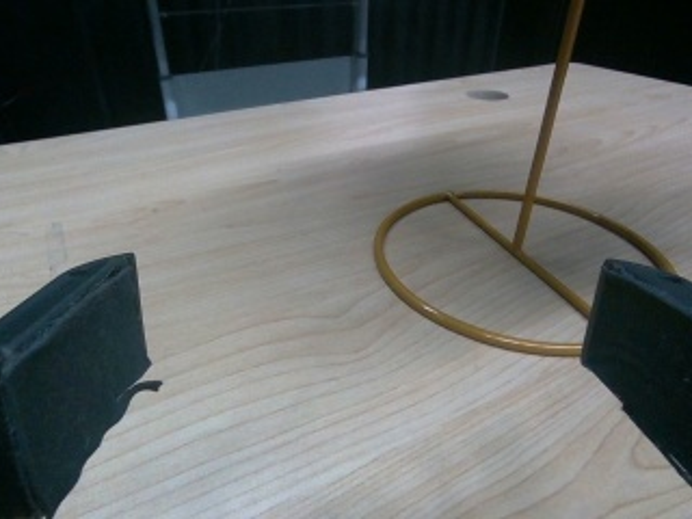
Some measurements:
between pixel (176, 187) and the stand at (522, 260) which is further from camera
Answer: That would be pixel (176, 187).
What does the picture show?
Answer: A gold-coloured metal stand with a round wire base sits on a pale wooden table, between two dark gripper fingers.
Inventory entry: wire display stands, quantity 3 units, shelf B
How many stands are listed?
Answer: 3 units
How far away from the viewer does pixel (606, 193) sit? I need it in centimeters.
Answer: The depth is 34.6 centimetres.
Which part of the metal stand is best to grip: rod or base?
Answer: Rod
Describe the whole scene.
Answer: A light wood-grain table fills most of the view, with a thin upright rod rising from a circular wire base on its right side. Two black gripper fingers reach in from the lower left and right edges. Behind the table it is dark, with a pale framed panel visible at the upper left.
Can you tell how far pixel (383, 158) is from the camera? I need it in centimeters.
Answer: The depth is 39.9 centimetres.
